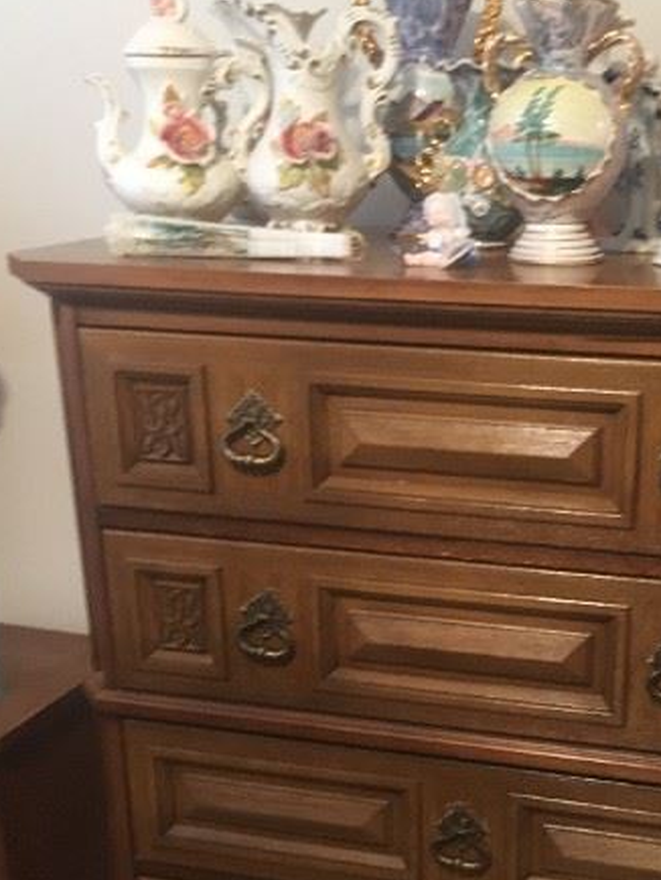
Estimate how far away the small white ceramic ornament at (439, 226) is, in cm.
133.5
